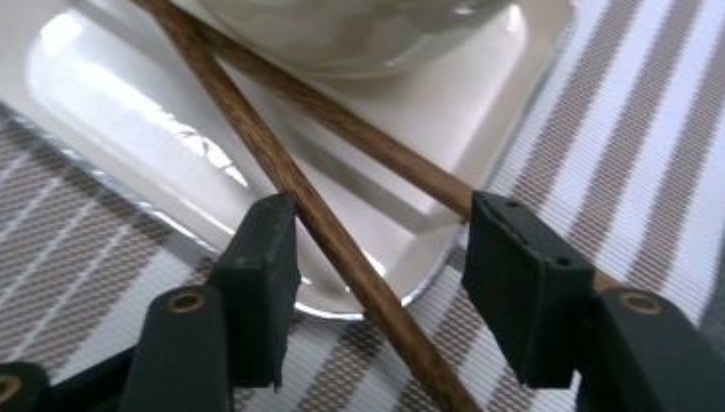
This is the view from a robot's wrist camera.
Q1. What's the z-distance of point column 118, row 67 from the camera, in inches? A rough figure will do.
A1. Point column 118, row 67 sits about 5 inches away.

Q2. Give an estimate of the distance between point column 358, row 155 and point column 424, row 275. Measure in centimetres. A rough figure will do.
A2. They're about 5 centimetres apart.

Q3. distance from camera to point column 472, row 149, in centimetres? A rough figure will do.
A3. Roughly 14 centimetres.

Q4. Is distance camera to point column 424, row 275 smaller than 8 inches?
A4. yes

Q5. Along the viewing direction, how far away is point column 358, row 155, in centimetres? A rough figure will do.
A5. Depth: 14 centimetres.

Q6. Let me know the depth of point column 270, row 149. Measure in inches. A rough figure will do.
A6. Roughly 4 inches from the viewpoint.

